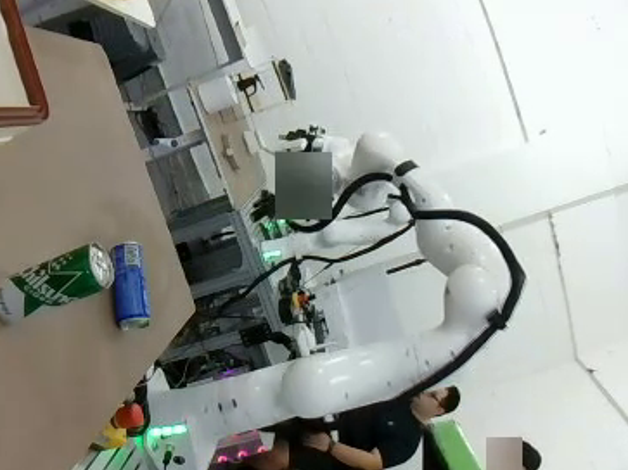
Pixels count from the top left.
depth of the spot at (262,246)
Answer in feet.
approximately 9.3 ft
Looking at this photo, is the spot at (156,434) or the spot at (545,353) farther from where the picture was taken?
the spot at (545,353)
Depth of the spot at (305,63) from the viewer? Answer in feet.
approximately 15.2 ft
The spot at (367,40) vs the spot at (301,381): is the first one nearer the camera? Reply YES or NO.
NO
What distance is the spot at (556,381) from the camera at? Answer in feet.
approximately 15.6 ft
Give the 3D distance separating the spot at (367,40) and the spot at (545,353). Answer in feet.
approximately 9.5 ft
